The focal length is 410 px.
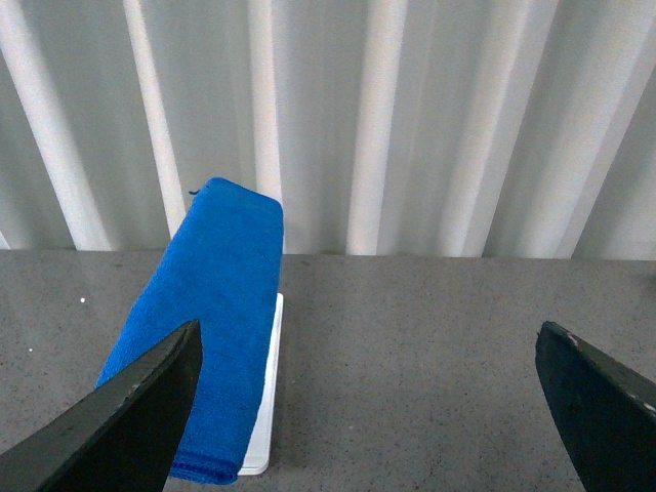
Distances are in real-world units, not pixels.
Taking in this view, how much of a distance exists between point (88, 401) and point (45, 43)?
0.60 metres

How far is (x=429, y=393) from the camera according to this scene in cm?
44.6

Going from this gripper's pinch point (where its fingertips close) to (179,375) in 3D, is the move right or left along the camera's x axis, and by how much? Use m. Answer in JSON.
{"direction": "left", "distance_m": 0.040}

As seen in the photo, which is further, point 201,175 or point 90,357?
point 201,175

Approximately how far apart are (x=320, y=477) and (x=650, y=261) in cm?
69.9

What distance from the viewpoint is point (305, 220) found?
2.169 feet

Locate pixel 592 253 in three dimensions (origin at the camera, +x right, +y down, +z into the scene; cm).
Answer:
(47.5, 0.2, 72.7)

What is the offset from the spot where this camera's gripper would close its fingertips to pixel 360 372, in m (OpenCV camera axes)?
(0.028, 0.115, 0.364)

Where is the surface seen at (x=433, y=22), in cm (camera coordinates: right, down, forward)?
(13.3, -29.1, 51.2)

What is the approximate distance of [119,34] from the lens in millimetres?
518

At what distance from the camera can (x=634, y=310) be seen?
590 millimetres

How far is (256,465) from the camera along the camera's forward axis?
0.37m

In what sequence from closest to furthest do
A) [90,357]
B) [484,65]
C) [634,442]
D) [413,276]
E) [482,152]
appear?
[634,442], [90,357], [484,65], [482,152], [413,276]

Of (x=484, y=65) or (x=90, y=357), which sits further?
(x=484, y=65)

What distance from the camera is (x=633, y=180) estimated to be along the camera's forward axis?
65.2 centimetres

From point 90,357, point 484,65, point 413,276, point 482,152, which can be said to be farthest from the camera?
point 413,276

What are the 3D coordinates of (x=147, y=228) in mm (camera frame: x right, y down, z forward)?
(-308, -42, 697)

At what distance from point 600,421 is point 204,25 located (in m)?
0.59

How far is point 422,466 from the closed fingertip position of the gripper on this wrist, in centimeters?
33.1

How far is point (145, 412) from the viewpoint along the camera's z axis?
0.07 metres

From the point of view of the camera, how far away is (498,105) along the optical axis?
0.54m

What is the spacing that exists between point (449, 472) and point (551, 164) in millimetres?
482

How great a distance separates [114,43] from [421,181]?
1.548 feet

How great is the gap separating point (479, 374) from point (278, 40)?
1.512 feet

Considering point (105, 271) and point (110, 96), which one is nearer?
point (110, 96)

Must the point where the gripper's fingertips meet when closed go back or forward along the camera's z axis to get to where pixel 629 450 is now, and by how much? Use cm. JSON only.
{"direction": "back", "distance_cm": 2.8}

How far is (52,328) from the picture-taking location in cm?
50.8
